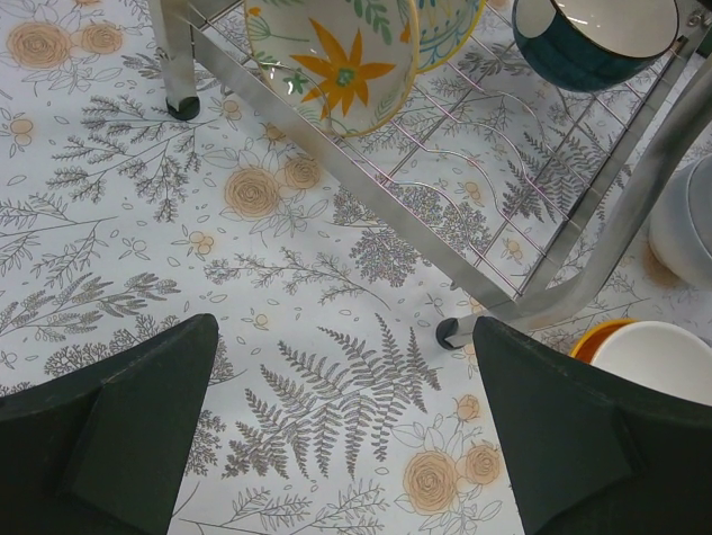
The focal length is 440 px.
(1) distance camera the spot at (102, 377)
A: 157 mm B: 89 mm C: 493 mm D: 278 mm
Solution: B
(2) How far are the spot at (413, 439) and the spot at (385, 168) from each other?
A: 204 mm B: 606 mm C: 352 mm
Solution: A
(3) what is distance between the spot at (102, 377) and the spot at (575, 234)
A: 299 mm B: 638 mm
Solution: A
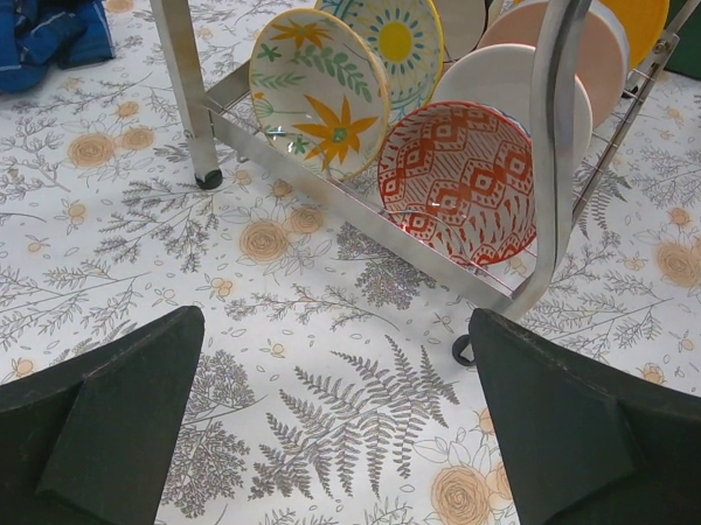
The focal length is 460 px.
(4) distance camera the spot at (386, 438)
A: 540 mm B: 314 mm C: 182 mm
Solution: B
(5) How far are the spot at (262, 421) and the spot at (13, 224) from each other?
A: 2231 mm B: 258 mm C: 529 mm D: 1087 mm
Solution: B
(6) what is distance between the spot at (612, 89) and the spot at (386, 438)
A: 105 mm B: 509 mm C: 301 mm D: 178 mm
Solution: C
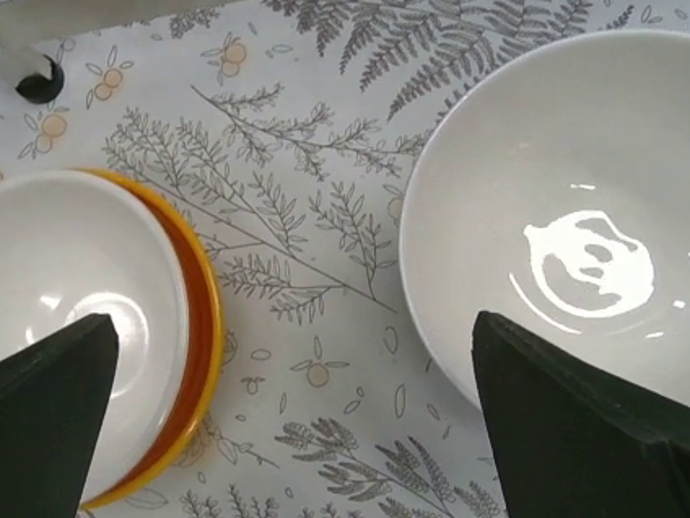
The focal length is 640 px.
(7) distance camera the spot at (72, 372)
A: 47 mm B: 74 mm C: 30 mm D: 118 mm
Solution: D
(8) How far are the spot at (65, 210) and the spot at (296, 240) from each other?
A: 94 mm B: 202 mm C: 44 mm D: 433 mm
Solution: A
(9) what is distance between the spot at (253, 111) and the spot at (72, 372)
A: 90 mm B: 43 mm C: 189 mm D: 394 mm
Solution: C
